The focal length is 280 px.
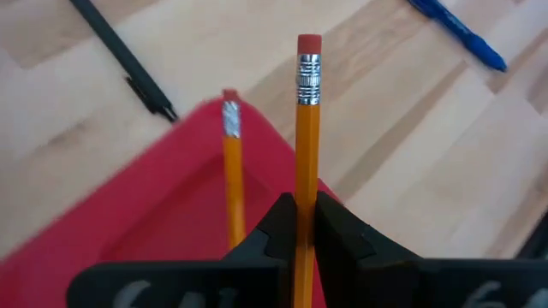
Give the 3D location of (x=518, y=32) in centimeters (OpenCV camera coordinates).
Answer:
(25.2, -13.0, 28.7)

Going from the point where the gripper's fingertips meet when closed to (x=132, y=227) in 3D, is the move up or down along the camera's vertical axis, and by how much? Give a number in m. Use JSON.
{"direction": "down", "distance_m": 0.022}

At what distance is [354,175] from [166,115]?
0.14 meters

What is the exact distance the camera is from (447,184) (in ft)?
0.74

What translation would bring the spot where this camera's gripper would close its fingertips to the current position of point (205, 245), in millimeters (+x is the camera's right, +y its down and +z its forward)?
(-54, 35, 61)

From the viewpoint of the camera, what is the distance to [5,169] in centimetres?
15.1

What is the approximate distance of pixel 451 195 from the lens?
0.742 feet

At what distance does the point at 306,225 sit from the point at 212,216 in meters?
0.10

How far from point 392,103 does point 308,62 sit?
17.1 cm

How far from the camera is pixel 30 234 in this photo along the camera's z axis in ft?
0.49

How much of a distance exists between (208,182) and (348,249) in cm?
13.0

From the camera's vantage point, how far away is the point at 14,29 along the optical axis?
0.17 meters

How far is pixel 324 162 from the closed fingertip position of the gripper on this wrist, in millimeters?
97

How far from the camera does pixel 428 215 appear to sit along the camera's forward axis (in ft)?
0.71

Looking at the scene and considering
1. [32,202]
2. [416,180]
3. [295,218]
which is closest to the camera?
[295,218]

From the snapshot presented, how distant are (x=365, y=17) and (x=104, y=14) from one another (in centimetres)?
19.9

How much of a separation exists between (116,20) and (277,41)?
0.364ft

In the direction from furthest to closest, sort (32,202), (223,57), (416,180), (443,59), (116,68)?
(443,59) > (416,180) > (223,57) > (116,68) > (32,202)

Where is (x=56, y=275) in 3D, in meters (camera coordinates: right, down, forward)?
(-0.120, 0.064, 0.149)

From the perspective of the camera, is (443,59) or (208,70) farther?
(443,59)

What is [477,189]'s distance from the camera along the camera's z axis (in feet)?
0.77

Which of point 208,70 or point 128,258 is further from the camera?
point 208,70

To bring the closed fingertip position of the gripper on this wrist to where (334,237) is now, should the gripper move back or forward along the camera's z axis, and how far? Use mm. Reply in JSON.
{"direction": "back", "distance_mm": 38}

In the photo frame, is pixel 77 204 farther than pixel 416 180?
No

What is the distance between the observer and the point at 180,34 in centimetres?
19.1

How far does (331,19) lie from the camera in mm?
227

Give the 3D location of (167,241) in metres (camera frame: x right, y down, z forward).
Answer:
(-0.066, 0.051, 0.166)
